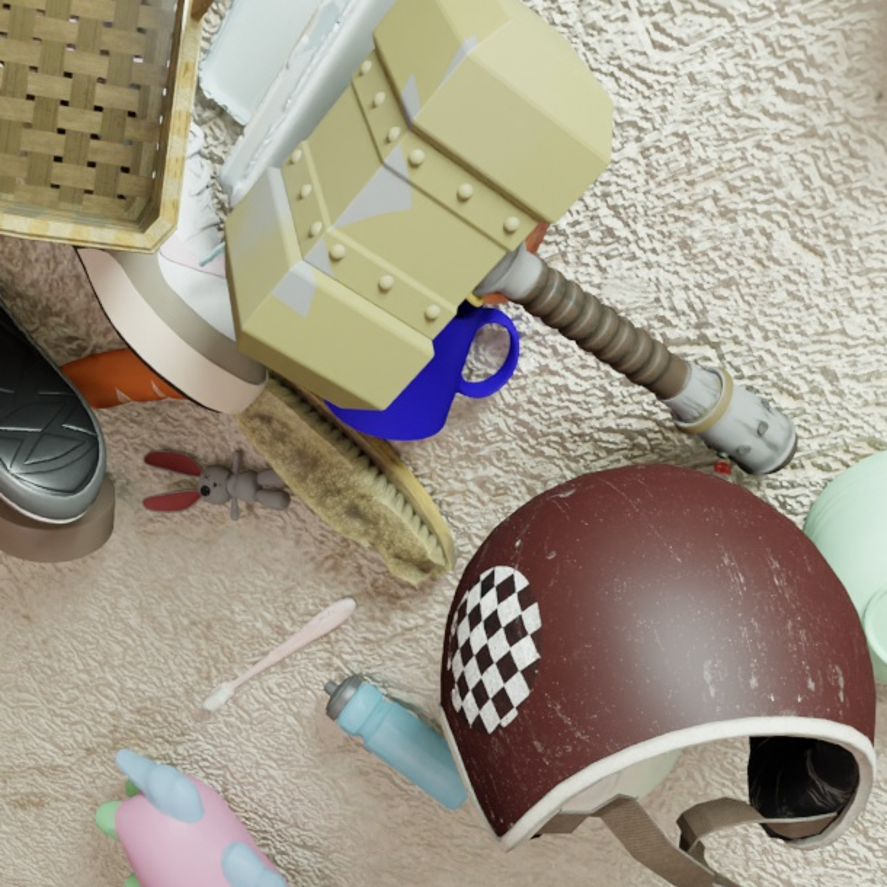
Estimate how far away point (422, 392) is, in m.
0.758
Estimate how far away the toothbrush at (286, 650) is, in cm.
100.4
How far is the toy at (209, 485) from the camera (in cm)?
93.8
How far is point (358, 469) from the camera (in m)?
0.858
